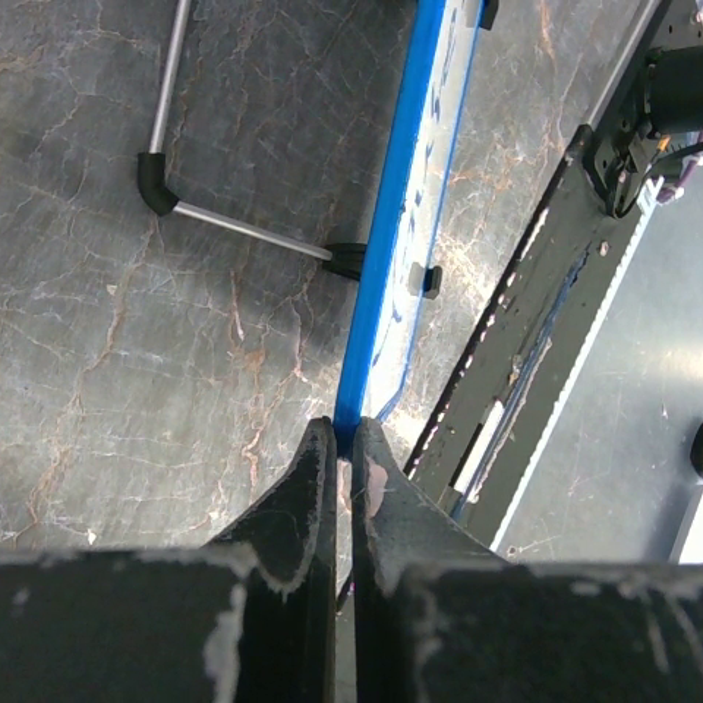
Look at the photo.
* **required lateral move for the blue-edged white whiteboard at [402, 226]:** right
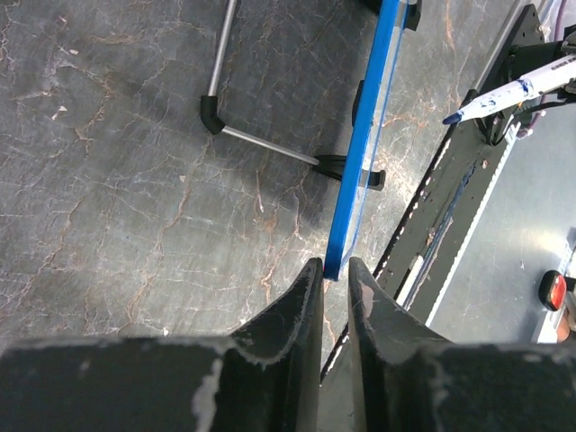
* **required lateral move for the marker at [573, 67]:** right
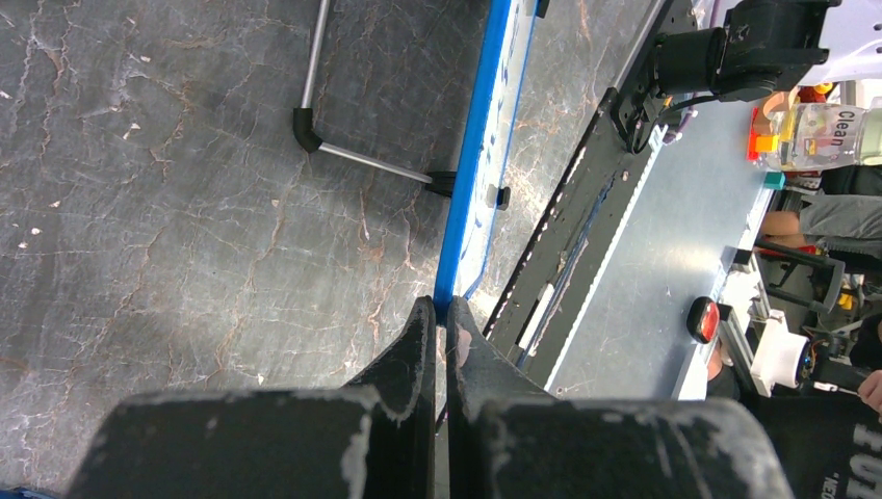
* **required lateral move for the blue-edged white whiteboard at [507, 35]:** right
